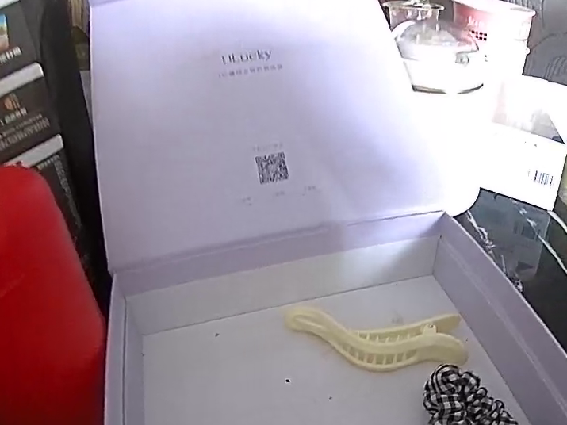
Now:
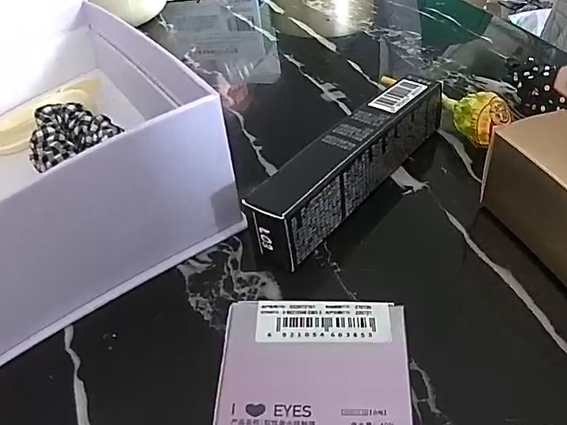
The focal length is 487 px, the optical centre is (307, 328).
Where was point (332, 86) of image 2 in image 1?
out of view
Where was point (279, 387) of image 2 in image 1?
out of view
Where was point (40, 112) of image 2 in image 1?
[446, 375]
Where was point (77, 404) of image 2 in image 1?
out of view
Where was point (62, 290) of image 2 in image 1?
out of view
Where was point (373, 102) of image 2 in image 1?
out of view
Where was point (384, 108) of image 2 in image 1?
out of view
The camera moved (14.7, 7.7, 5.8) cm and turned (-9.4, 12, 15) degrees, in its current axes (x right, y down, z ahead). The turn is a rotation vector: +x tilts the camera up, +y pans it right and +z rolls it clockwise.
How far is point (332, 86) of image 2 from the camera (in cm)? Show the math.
Same point in image 1: out of view, so can't triangulate
Depth ≈ 24.8 cm
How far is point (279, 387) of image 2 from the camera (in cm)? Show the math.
Same point in image 1: out of view, so can't triangulate
Depth ≈ 12.4 cm
